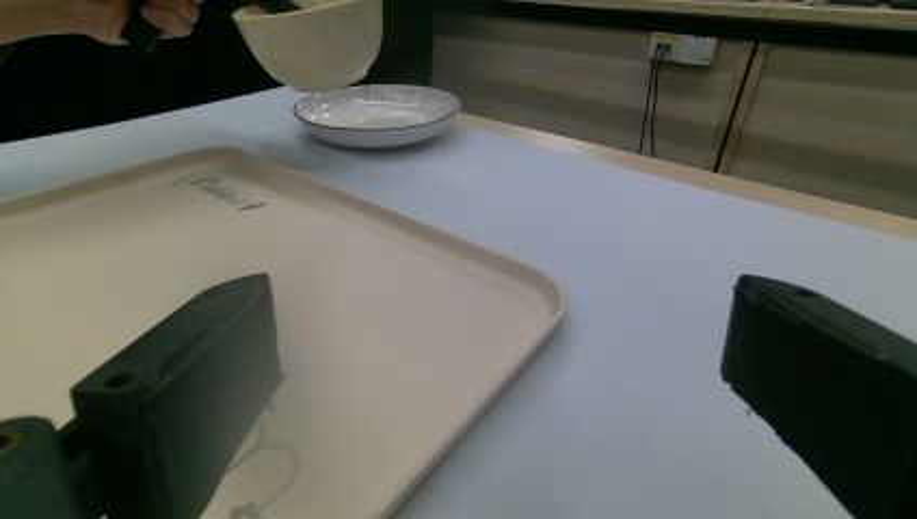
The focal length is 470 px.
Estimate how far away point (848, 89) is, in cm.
113.5
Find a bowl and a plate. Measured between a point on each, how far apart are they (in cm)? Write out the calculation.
Bowl: at (314, 46), depth ≈ 35.6 cm
Plate: at (370, 115), depth ≈ 55.5 cm
Offset in the image plane ≈ 1.0 cm
Depth offset = 55.5 − 35.6 = 19.9 cm
Total distance = √(offset in the image plane² + depth offset²) = √(1.0² + 19.9²) = 19.9 cm
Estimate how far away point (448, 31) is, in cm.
169.0
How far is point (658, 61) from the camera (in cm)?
133.5
